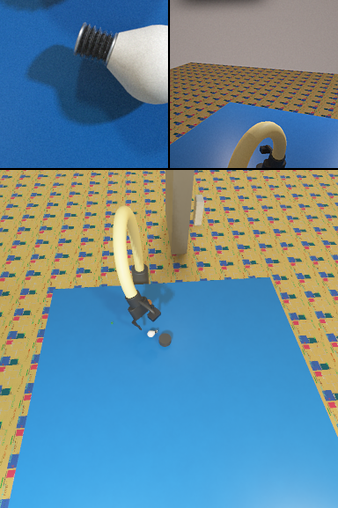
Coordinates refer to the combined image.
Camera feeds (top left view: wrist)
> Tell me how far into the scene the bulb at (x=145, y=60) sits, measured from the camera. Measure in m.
Roughly 0.112 m.
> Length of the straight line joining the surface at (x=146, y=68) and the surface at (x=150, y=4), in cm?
Close to 3.8 cm.
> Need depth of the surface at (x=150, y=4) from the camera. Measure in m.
Depth: 0.136 m.
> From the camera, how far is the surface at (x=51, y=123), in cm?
Its depth is about 14.8 cm.
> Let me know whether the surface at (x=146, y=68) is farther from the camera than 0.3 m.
No
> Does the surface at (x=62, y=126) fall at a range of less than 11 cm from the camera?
No
